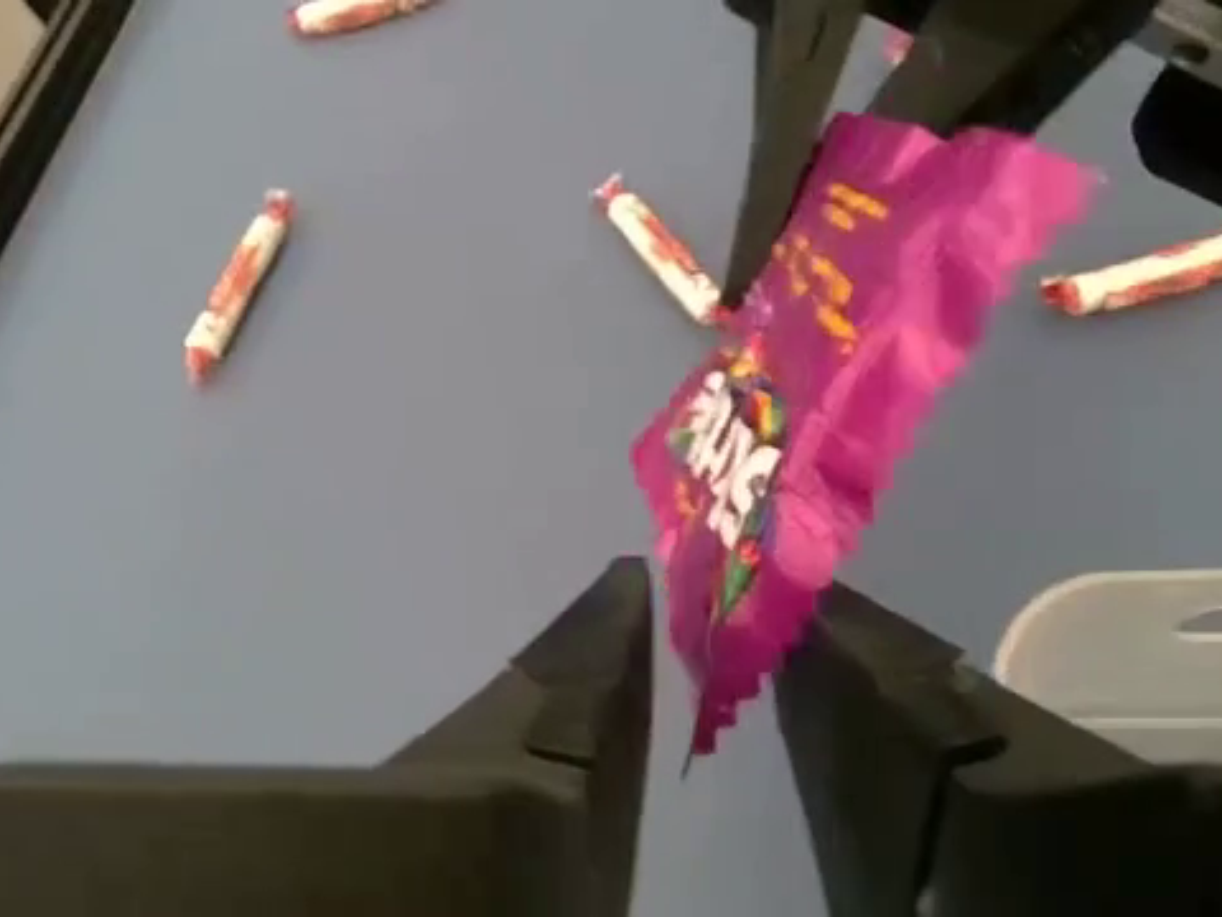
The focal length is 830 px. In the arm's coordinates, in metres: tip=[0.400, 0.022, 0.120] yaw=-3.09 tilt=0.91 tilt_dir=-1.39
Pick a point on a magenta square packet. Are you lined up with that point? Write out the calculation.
Magenta square packet: at (785, 378)
Where the gripper would land, going straight down: (752, 786)
Error right in the image: about 0.011 m
Error up in the image: about 0.018 m
Image right, in the arm's axes = (cos(yaw), sin(yaw)) = (cos(-3.09), sin(-3.09)) = (-0.999, -0.052)
Image up, in the arm's axes = (-sin(yaw), cos(yaw)) = (0.052, -0.999)
Move = error right * image right + error up * image up = 0.011 * (-0.999, -0.052) + 0.018 * (0.052, -0.999) = (-0.010, -0.019) m
Target = tip + move = (0.400, 0.022) + (-0.010, -0.019) = (0.390, 0.003) m
Length of the move = sqrt((-0.010)^2 + (-0.019)^2) = 0.021 m
Lined up (within 0.02 m)? 0.021 >= 0.02, so no
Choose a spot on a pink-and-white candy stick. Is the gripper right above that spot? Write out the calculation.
Pink-and-white candy stick: at (207, 342)
Where the gripper would land, going straight down: (752, 786)
Error right in the image: about -0.189 m
Error up in the image: about 0.158 m
Image right, in the arm's axes = (cos(yaw), sin(yaw)) = (cos(-3.09), sin(-3.09)) = (-0.999, -0.052)
Image up, in the arm's axes = (-sin(yaw), cos(yaw)) = (0.052, -0.999)
Move = error right * image right + error up * image up = -0.189 * (-0.999, -0.052) + 0.158 * (0.052, -0.999) = (0.197, -0.148) m
Target = tip + move = (0.400, 0.022) + (0.197, -0.148) = (0.597, -0.126) m
Length of the move = sqrt(0.197^2 + (-0.148)^2) = 0.246 m
Lined up (within 0.02 m)? 0.246 >= 0.02, so no
